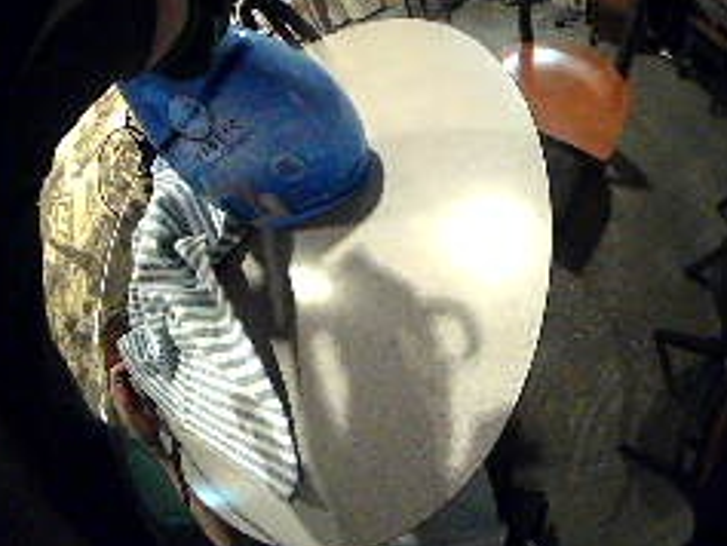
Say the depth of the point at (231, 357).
13.1 cm.

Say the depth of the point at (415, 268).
10.1 cm.

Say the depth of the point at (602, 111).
23.1 cm.

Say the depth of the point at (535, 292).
7.0 cm.

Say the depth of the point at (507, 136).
8.6 cm.

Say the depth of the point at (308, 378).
12.1 cm.

